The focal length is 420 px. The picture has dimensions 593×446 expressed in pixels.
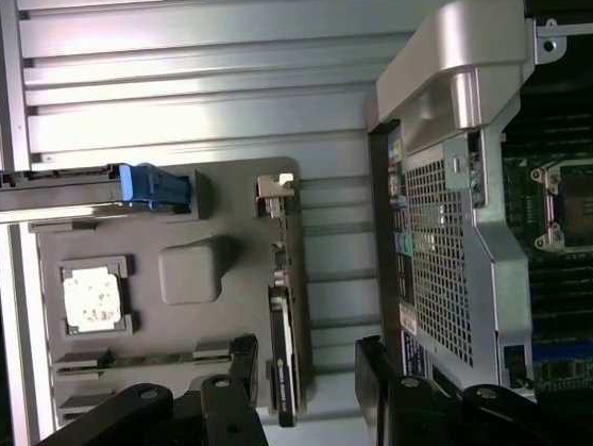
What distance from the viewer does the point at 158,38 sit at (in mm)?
347

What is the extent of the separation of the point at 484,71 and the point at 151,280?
28.1cm

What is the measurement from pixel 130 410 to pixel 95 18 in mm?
359

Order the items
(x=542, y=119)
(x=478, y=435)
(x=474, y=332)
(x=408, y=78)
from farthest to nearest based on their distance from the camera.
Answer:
(x=542, y=119)
(x=408, y=78)
(x=474, y=332)
(x=478, y=435)

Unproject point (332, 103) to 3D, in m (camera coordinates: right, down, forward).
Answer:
(0.030, -0.100, 0.353)

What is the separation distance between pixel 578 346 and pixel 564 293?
1.81 inches

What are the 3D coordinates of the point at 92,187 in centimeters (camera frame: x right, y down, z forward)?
(-9.6, -1.7, 19.4)

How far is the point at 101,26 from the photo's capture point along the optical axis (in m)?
0.346

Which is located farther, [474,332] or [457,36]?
[474,332]

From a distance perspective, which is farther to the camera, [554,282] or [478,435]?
[554,282]

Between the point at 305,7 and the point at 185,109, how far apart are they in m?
0.132

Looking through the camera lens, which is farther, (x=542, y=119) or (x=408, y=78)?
(x=542, y=119)

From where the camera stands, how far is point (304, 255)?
1.167 feet

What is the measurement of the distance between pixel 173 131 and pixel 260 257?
129mm

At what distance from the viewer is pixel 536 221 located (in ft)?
1.126

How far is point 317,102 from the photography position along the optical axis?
35.3 cm

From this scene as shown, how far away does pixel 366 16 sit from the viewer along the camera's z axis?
351mm

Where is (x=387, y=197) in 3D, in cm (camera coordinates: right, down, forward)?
(7.3, -2.0, 33.8)

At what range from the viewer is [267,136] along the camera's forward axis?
352 millimetres

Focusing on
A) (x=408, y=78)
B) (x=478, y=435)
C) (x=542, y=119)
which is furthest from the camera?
(x=542, y=119)

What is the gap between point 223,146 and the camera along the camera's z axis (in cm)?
35.1

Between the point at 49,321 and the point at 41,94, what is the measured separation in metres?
0.192

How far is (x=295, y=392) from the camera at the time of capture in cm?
27.8
